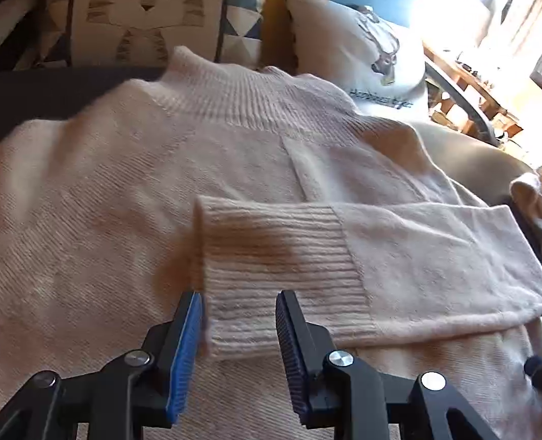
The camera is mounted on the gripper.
Query: What's the range from the camera to the deer-print white cushion at (362, 58)?
Result: 27.8 in.
Query: Can you tell how far the ribbed cuff at (275, 262) is from the camera?
Result: 6.5 in.
Query: Work out how far the tiger-print cushion at (143, 7) is from the ribbed cuff at (275, 262).
Result: 24.4 in.
Query: Compute the depth of the cream knitted sweater at (41, 247) in camera coordinates.
Result: 5.2 in.
Query: What is the true 3D distance from the point at (234, 317) to the deer-print white cushion at (362, 58)?
Result: 30.2 in.
Query: Report the point-to-point distance between the point at (433, 256) and the cream knitted sweater at (41, 247).
Result: 10.1 in.
